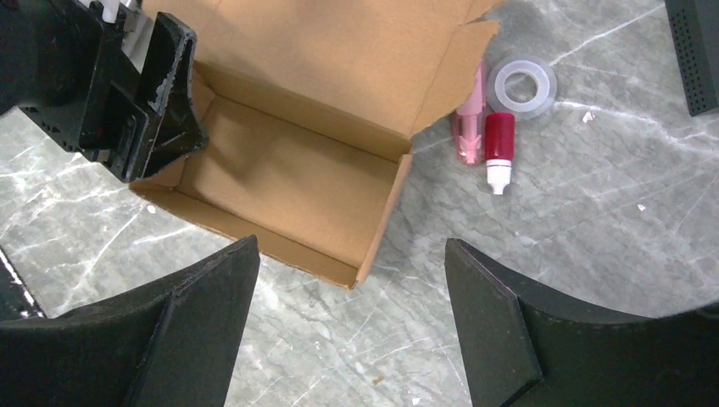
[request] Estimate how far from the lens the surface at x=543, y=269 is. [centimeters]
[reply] 27.3 centimeters
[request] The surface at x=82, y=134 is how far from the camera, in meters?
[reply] 0.201 meters
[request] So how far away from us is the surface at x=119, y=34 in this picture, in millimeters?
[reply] 184 millimeters
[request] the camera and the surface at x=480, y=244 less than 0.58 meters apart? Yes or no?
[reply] yes
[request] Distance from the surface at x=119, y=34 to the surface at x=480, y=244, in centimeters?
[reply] 26.0 centimeters
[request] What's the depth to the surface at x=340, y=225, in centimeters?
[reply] 28.9 centimeters
